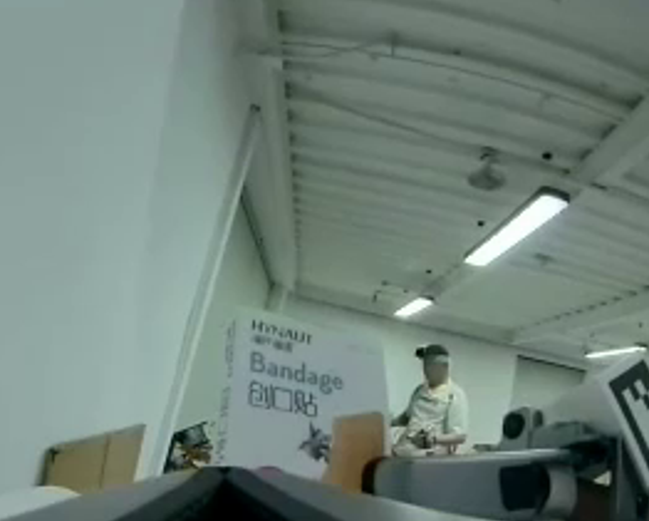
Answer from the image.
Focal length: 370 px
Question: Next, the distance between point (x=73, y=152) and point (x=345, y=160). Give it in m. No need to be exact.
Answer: 2.23 m

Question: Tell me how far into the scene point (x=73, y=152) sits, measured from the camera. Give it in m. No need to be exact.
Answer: 0.64 m

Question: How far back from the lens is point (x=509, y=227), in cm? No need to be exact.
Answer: 244 cm

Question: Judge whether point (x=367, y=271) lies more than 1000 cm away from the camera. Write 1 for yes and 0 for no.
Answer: 0

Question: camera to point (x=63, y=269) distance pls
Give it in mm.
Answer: 675 mm

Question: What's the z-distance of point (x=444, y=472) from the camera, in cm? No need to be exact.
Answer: 16 cm

